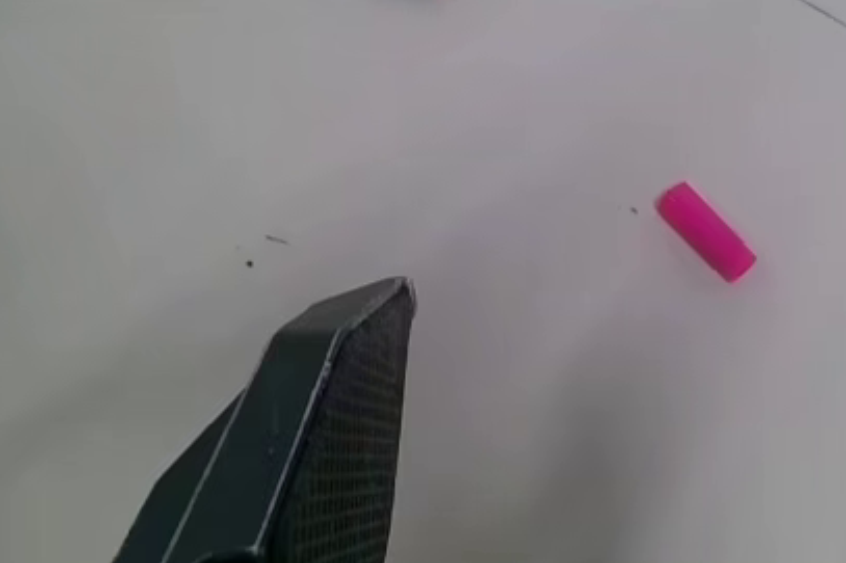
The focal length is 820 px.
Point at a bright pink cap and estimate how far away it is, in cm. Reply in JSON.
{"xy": [682, 206], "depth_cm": 22.7}
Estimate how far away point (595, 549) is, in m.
0.176
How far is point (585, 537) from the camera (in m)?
0.177
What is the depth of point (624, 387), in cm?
20.1
